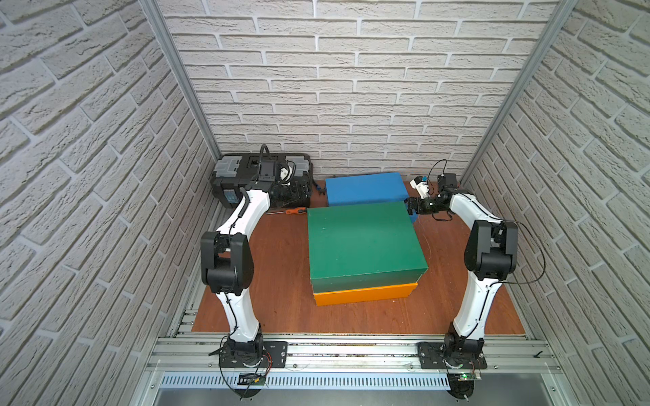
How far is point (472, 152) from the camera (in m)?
1.141
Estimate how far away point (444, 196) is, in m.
0.780
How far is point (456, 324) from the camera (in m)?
0.671
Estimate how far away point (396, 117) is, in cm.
100.9
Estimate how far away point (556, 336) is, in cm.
75.2
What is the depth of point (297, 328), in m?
0.810
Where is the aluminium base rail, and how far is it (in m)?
(338, 353), 0.770 m
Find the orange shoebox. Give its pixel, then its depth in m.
(386, 292), 0.782 m
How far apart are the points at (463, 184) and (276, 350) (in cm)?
111.9
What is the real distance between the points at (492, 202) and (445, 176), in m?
0.363
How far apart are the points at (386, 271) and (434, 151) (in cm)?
70.5
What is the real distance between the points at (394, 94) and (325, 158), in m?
0.411
